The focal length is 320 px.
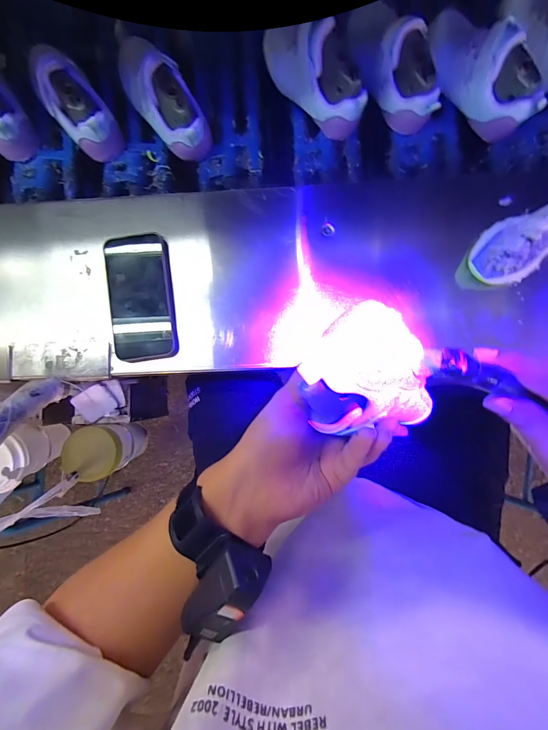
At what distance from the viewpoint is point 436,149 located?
0.465m

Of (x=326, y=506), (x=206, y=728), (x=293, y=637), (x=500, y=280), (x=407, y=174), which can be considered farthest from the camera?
(x=407, y=174)

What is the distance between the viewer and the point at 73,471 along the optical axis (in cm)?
44.7

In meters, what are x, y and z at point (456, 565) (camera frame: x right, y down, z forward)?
(0.150, 0.164, 0.266)

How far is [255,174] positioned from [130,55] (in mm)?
237

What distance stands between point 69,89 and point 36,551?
1.539m

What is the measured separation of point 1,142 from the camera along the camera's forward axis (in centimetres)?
46.2

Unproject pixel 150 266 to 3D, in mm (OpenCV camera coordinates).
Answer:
(-161, -129, 422)

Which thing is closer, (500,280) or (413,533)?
(413,533)

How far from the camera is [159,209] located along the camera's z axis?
0.453 m

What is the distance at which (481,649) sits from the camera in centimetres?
19.5

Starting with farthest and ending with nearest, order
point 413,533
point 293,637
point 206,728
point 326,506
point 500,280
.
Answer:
point 500,280 > point 326,506 > point 413,533 > point 293,637 > point 206,728

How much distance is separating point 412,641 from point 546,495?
0.540 ft

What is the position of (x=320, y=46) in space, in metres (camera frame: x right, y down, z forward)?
(0.057, -0.389, 0.397)

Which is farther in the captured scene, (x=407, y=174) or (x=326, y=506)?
(x=407, y=174)

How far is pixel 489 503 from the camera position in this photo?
0.499m

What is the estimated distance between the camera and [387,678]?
183mm

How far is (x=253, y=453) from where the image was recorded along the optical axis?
237 millimetres

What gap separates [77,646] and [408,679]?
0.211 m

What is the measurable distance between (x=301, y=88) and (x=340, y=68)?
60 millimetres

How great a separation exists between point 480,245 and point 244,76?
0.421 meters

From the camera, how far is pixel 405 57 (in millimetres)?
401

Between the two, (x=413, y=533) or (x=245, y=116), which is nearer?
(x=413, y=533)
